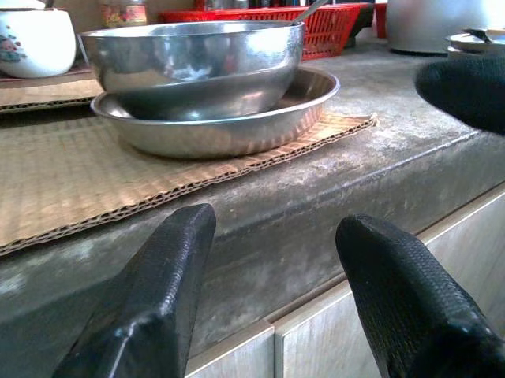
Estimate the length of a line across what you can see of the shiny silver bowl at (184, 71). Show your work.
True size ~ 12.5 cm
Edges: (96, 76), (297, 65)
Size in the image = sqrt((297 - 96)**2 + (76 - 65)**2) = 201 px
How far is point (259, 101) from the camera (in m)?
0.20
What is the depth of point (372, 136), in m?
0.23
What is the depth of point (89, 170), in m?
0.19
